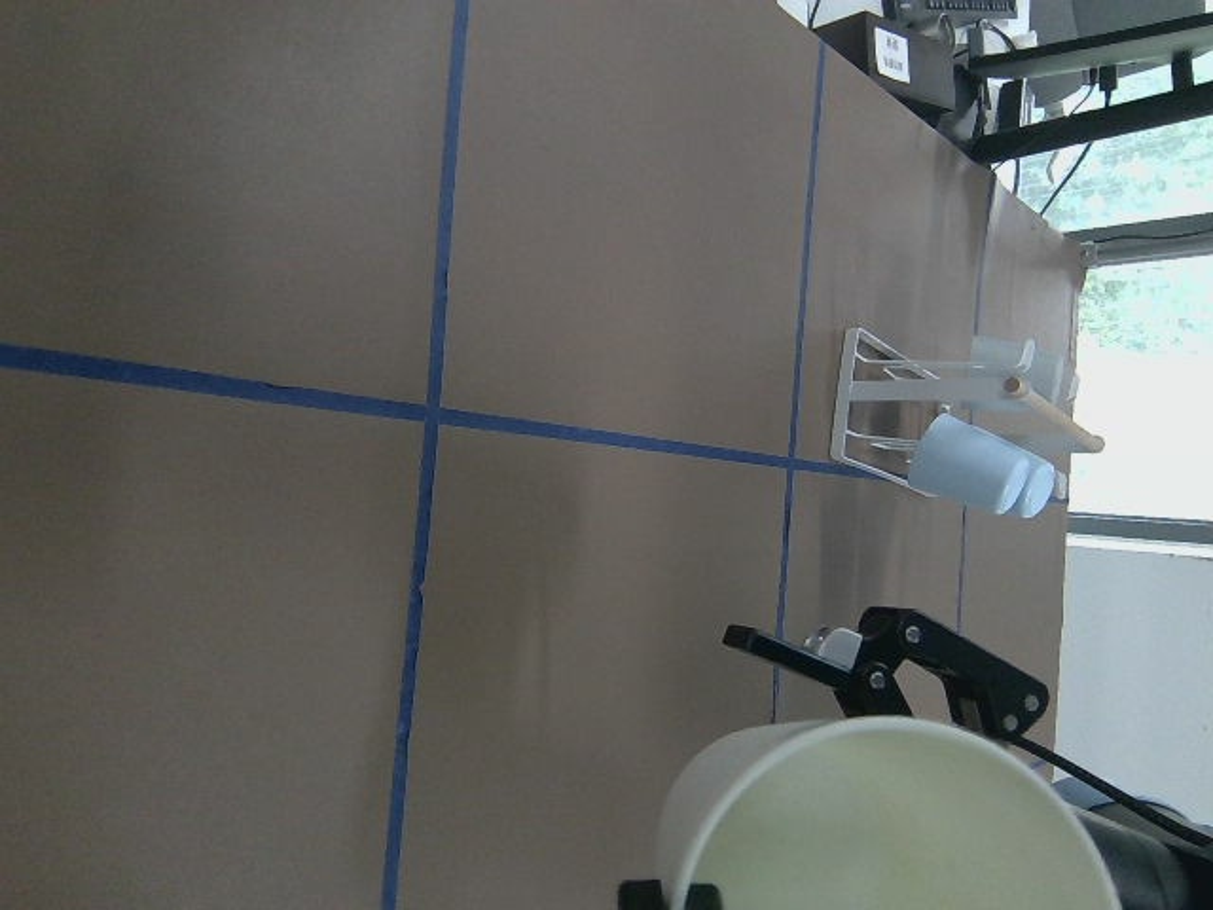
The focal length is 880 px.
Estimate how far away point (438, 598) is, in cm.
53.1
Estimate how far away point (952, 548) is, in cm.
106.6
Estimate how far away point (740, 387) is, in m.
0.746
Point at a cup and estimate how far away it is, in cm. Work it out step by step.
Position in the image: (961, 463)
Edge pixels: (917, 446), (1022, 489)
Apparent size = √((1022 - 917)² + (489 - 446)²) = 113 px
Physical size ≈ 10.0 cm
Distance from the camera = focal length × physical size / apparent size = 880 × 10.0 / 113 = 77.9 cm
